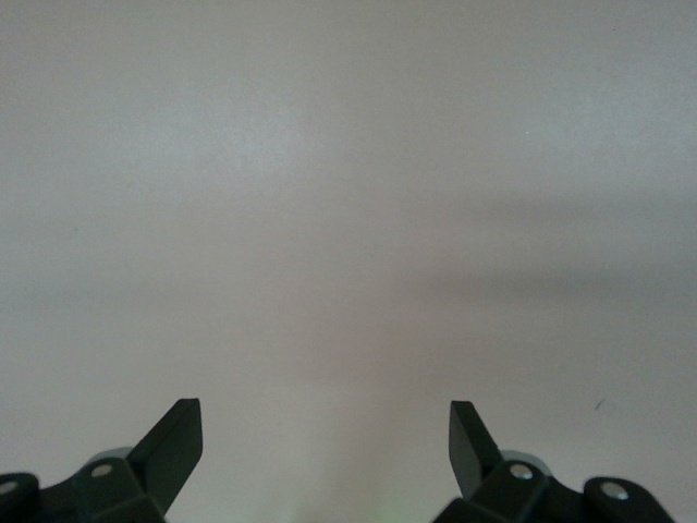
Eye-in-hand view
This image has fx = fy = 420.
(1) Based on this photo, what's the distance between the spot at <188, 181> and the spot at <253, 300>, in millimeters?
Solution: It comes to 181 mm.
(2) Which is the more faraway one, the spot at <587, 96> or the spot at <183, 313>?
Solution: My answer is the spot at <183, 313>.
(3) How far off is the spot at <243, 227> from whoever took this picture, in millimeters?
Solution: Maybe 570 mm.
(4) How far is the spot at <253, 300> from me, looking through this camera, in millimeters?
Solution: It's 594 mm away.
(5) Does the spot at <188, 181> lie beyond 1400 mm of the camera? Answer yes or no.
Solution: no
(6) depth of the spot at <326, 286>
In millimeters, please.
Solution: 583 mm from the camera.
